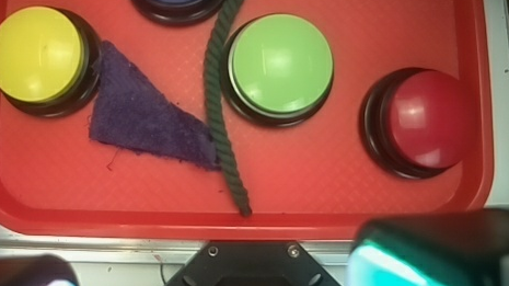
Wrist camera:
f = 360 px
- In this picture, how far from the camera is the pale green dome button?
- 26.1 cm
- How wide is the pale green dome button where the fingers would close on it?
- 7.9 cm
